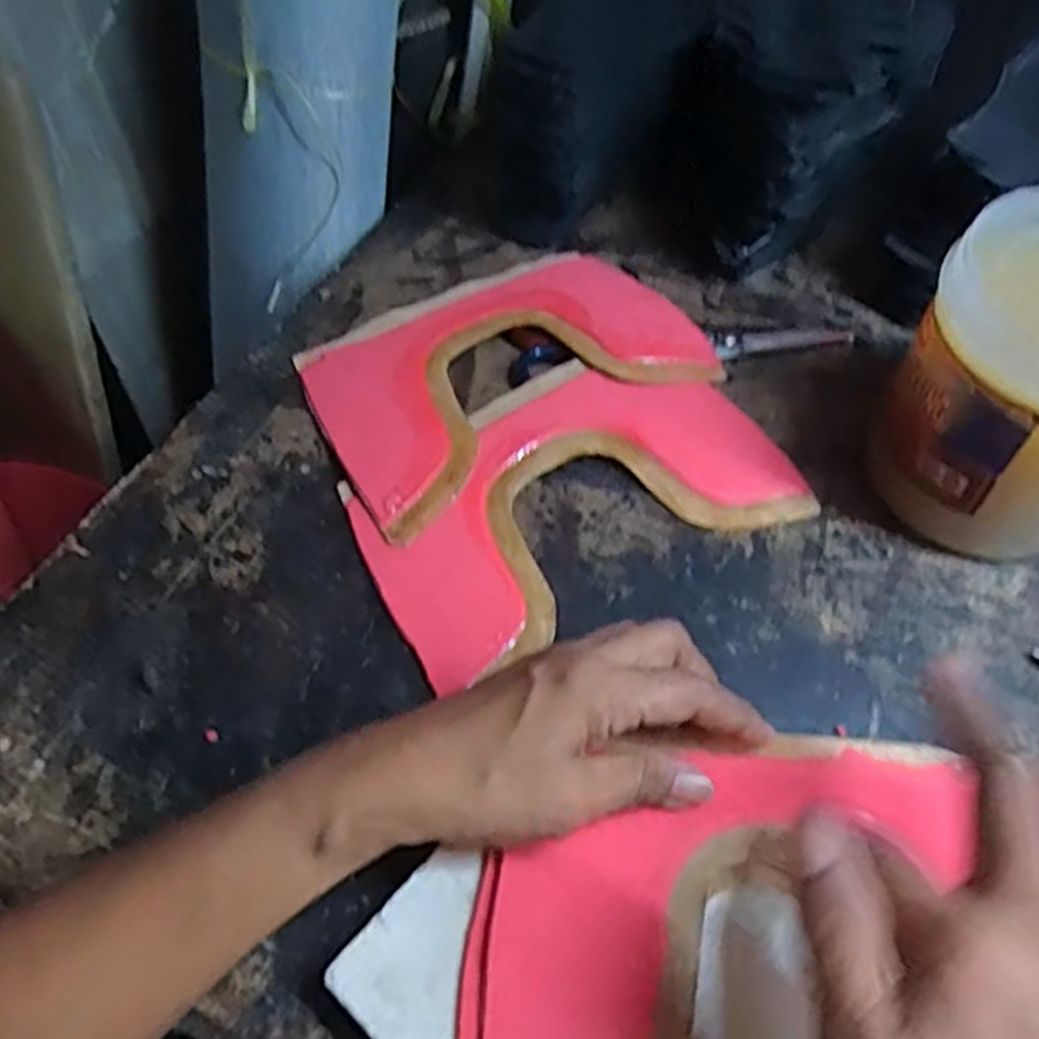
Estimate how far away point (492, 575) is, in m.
0.412
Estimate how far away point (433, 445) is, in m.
0.448
